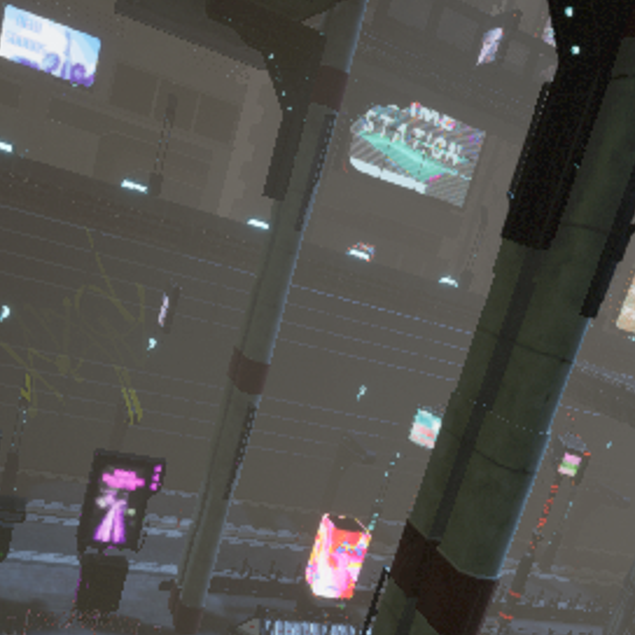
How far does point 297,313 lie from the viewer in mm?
39080

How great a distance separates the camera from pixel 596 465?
155 feet

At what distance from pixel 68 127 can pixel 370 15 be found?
1980 cm

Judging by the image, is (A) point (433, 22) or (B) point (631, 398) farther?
(A) point (433, 22)

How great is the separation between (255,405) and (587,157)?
15.6 meters

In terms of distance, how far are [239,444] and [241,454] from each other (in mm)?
508

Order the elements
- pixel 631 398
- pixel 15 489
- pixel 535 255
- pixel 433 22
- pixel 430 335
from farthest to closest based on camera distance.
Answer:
pixel 430 335, pixel 433 22, pixel 631 398, pixel 15 489, pixel 535 255

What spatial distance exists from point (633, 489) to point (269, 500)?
25.6 meters

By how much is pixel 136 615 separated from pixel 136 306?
15.5m

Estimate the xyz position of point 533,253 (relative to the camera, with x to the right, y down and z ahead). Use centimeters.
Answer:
(335, -91, 1170)

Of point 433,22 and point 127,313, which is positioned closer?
point 127,313

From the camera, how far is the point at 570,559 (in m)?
45.2

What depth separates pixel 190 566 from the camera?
82.9ft

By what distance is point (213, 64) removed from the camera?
166 feet

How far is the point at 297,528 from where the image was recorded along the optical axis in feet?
124

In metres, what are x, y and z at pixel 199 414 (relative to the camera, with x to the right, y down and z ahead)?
(-6.02, 5.19, 38.36)

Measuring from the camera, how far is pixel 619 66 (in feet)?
35.4

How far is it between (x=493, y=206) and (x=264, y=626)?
4166cm

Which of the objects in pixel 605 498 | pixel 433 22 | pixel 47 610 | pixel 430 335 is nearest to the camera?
pixel 47 610

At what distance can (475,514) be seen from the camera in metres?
11.1

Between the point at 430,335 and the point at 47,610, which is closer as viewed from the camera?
the point at 47,610

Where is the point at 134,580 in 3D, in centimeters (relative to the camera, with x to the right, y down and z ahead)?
(-715, 1034, 2817)

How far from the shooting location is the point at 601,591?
40.8 metres
